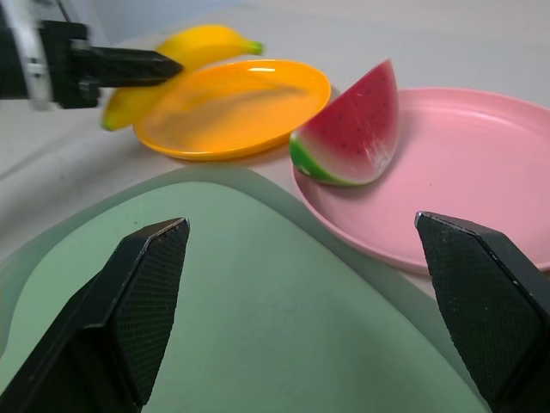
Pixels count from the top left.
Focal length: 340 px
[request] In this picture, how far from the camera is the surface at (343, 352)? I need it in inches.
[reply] It's 6.2 inches away.
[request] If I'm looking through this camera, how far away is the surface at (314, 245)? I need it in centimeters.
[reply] 20.7 centimeters from the camera.
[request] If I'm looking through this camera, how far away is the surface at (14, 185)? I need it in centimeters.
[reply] It's about 33.2 centimeters away.
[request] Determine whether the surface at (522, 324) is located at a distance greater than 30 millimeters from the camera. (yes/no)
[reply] Yes.
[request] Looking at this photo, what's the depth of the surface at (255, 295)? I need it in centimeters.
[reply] Estimated at 18.9 centimeters.
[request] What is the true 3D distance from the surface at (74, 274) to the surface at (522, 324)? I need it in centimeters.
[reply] 24.2 centimeters or so.
